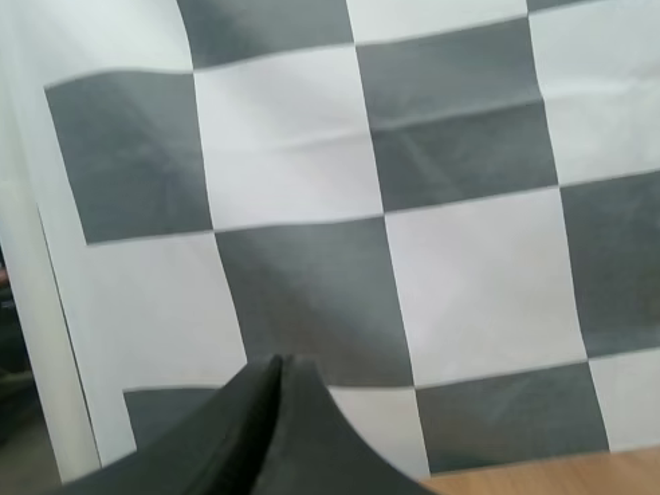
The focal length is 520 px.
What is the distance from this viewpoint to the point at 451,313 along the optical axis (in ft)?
1.52

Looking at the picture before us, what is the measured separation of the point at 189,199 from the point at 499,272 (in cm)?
29.0

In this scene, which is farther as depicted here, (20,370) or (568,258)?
(20,370)

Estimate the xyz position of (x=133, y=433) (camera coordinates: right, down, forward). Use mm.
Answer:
(-210, 200, 561)

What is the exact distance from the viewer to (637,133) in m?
0.45

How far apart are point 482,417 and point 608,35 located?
13.91 inches

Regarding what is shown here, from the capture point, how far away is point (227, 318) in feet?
1.63

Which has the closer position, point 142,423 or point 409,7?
point 409,7

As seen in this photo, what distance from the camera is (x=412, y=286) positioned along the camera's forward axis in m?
0.47

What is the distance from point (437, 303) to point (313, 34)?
0.877 feet

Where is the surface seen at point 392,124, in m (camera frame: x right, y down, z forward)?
(0.056, -0.111, 0.467)

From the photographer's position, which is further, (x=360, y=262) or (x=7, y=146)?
(x=7, y=146)

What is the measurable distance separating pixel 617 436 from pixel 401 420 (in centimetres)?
18.6

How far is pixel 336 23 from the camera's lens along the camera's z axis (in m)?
0.47

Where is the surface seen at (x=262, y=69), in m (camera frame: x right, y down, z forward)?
(-0.061, -0.162, 0.474)

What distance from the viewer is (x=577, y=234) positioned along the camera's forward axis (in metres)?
0.46

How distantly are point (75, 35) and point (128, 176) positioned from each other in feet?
0.45

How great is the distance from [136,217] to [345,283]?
210mm

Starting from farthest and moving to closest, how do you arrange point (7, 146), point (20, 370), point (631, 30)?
point (20, 370) > point (7, 146) > point (631, 30)

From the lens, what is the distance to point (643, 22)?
1.438 feet

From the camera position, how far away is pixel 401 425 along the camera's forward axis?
46.8 centimetres

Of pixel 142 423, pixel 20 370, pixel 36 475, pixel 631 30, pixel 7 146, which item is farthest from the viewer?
pixel 20 370

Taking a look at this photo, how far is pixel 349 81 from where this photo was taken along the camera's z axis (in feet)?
1.53
